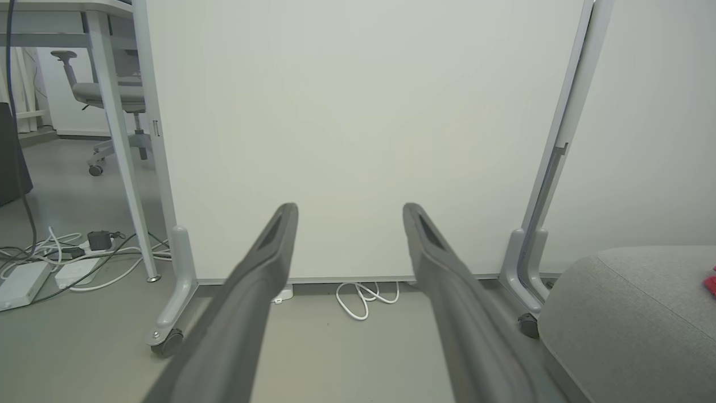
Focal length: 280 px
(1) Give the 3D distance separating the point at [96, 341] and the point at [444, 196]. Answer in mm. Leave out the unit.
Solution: 957
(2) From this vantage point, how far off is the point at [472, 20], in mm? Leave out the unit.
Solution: 593
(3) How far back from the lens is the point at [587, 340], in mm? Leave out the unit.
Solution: 493
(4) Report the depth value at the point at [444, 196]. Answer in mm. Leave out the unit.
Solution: 759
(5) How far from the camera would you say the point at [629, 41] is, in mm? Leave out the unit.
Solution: 635
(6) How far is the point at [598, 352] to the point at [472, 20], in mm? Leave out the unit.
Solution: 698
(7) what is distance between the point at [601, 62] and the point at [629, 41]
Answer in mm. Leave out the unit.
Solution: 83
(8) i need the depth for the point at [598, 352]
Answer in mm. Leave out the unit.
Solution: 469
